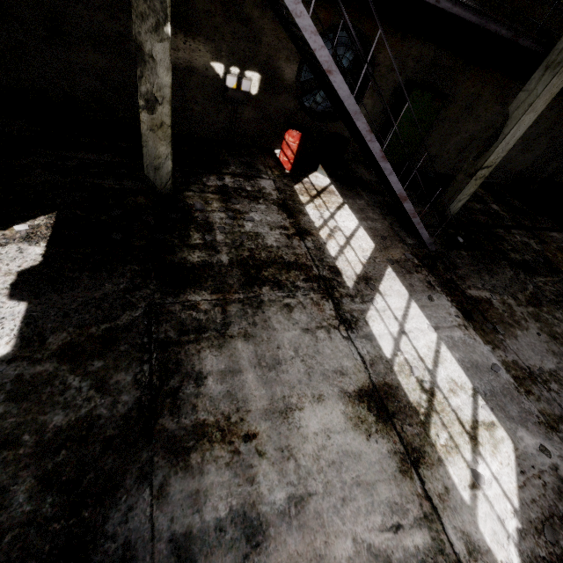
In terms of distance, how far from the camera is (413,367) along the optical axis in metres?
4.34

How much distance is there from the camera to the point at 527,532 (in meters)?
3.22

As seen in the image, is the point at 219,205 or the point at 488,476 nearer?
the point at 488,476

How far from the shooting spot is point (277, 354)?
389 cm

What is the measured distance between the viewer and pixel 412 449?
3.51 m

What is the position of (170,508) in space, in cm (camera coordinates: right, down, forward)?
(-101, 206, 255)

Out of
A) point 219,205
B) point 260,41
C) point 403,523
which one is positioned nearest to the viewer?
point 403,523

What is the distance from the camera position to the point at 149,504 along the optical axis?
8.30 feet

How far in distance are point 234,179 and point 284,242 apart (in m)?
2.32

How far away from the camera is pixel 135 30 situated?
378cm

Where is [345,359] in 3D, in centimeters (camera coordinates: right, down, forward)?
(94, 114, 413)

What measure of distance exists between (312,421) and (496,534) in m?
2.31

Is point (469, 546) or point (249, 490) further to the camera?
point (469, 546)

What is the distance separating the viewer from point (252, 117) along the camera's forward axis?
7.72 meters

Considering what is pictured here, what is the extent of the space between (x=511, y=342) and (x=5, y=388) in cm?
762

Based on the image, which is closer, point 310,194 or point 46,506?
point 46,506

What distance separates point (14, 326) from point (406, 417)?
16.2ft

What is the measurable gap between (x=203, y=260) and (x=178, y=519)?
331 centimetres

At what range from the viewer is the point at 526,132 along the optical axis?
10.8m

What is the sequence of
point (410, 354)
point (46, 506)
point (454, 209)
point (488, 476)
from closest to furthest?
1. point (46, 506)
2. point (488, 476)
3. point (410, 354)
4. point (454, 209)

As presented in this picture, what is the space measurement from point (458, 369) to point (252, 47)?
315 inches

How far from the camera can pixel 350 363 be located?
13.5 feet

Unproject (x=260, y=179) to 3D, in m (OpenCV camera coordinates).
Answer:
(-0.52, -2.57, 7.05)
